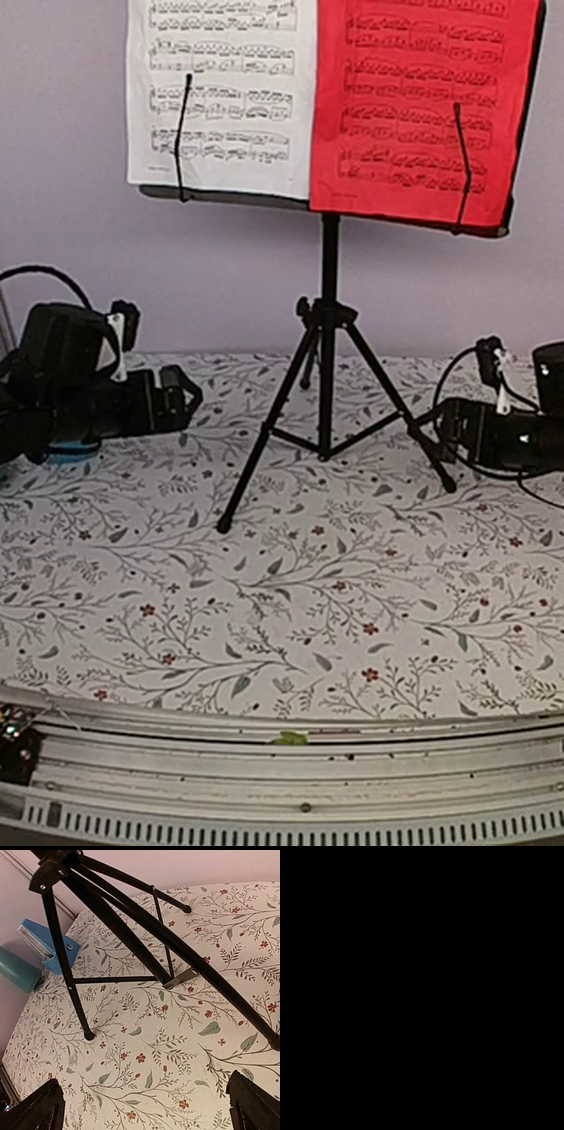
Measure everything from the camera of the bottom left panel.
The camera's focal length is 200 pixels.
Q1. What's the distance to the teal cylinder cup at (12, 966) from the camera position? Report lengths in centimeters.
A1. Approx. 58.0 cm

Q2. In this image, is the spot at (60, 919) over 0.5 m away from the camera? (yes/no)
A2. Yes

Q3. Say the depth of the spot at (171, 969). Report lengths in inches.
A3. Approx. 14.0 in

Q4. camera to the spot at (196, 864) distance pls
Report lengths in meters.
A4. Approx. 0.403 m

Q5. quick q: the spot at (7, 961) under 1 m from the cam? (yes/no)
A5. Yes

